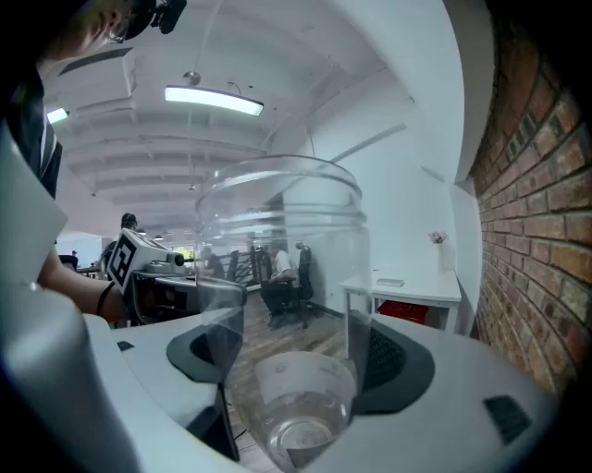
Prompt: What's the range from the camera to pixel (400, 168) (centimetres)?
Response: ~104.4 centimetres

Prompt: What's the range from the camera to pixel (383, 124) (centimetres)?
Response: ~104.4 centimetres

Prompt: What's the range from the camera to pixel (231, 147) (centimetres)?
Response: ~244.7 centimetres

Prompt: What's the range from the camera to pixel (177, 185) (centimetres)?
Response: ~332.9 centimetres

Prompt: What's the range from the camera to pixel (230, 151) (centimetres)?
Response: ~273.8 centimetres

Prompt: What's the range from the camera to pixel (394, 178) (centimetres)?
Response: ~111.1 centimetres

